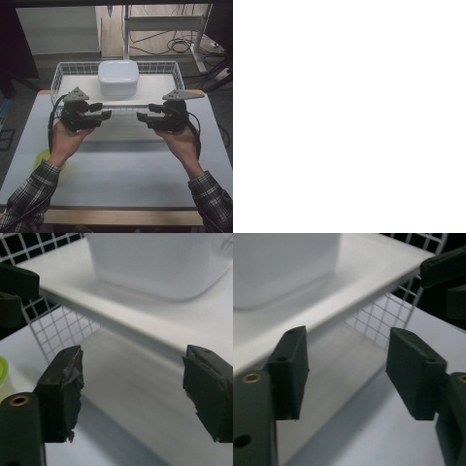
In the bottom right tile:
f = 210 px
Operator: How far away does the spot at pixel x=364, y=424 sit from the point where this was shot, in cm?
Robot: About 31.4 centimetres.
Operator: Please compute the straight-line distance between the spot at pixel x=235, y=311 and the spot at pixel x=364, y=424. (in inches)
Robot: About 9.3 inches.
